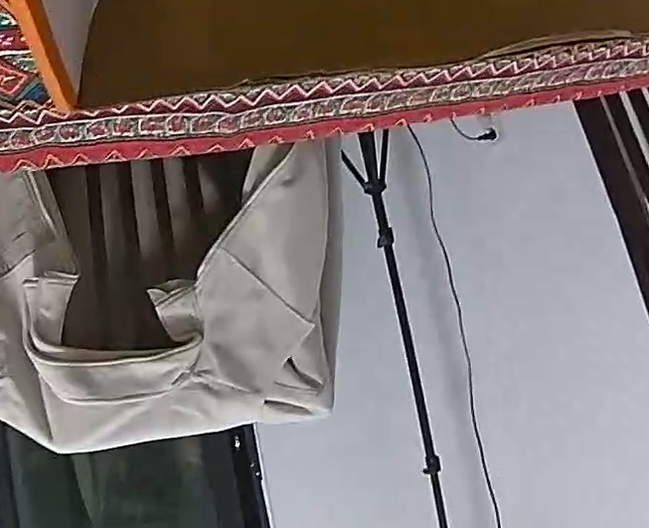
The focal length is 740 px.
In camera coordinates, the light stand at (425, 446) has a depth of 67 inches.
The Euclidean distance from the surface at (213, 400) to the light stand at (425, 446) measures 32 inches.
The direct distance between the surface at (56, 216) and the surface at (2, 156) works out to 22 inches.
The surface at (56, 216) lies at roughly 40 inches from the camera.
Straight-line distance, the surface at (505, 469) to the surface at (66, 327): 43 inches.
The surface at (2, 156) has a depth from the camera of 19 inches.
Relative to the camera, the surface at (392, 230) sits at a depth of 72 inches.
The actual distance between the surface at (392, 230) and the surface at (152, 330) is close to 35 inches.
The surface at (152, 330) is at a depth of 41 inches.
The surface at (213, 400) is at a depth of 41 inches.
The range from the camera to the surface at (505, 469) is 65 inches.
